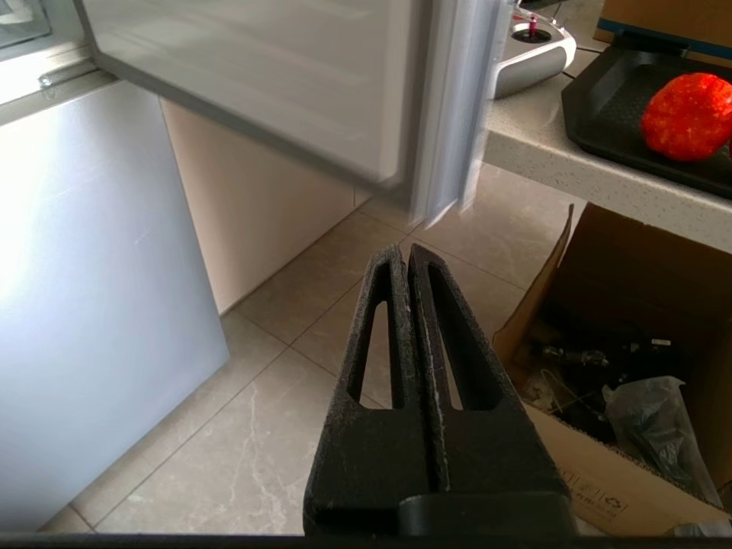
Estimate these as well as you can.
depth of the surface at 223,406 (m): 1.213
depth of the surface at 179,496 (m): 1.049
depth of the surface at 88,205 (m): 0.762
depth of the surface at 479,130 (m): 0.456
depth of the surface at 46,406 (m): 0.850
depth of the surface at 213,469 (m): 1.096
